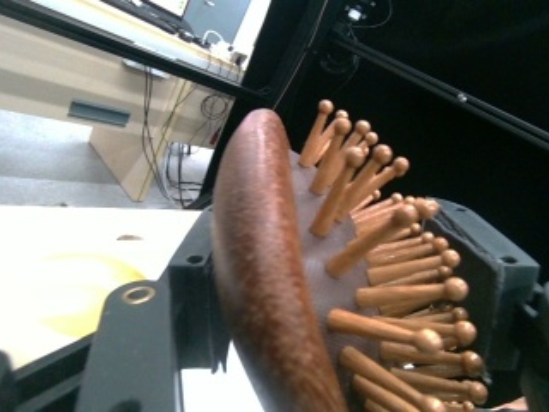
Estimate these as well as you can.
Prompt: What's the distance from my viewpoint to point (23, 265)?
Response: 0.36 m.

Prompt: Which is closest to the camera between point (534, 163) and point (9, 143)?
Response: Point (534, 163).

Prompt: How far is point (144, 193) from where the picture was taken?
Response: 1.74 m.

